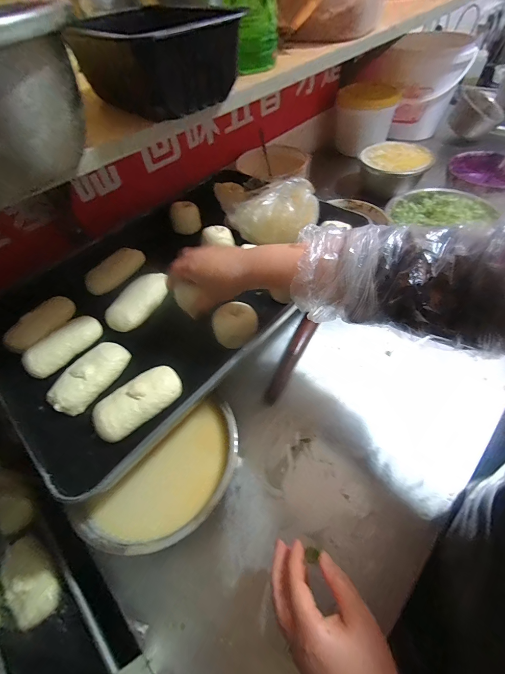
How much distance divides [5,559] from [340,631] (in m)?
0.460

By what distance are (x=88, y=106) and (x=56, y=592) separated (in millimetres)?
635

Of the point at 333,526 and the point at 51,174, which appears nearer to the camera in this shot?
the point at 51,174

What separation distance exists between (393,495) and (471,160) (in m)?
0.872

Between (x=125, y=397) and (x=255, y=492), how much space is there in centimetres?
22.7

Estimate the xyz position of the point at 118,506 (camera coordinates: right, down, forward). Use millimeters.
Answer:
(-159, 201, 344)

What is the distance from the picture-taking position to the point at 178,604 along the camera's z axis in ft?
1.740

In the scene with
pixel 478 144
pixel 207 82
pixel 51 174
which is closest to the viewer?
pixel 51 174

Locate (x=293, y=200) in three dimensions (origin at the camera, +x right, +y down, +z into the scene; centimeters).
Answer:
(6.7, -22.5, 47.8)

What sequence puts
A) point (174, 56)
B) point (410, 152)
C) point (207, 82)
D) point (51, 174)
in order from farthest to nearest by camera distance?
point (410, 152)
point (207, 82)
point (174, 56)
point (51, 174)

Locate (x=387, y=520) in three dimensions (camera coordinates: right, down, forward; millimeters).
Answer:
(178, 241, 381)

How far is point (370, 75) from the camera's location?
90.7 cm

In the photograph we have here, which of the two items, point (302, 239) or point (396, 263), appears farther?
point (302, 239)

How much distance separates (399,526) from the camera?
0.376 m

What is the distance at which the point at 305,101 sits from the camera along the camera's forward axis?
2.985 feet

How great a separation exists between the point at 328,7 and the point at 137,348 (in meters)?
0.620

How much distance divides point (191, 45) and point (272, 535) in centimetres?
54.9

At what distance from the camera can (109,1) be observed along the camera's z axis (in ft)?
1.318

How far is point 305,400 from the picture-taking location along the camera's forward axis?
49.2 cm

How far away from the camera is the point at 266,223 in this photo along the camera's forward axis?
49.5 centimetres

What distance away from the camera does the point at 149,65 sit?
0.848 ft

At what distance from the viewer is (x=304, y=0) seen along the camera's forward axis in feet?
1.298

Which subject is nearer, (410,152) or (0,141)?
(0,141)
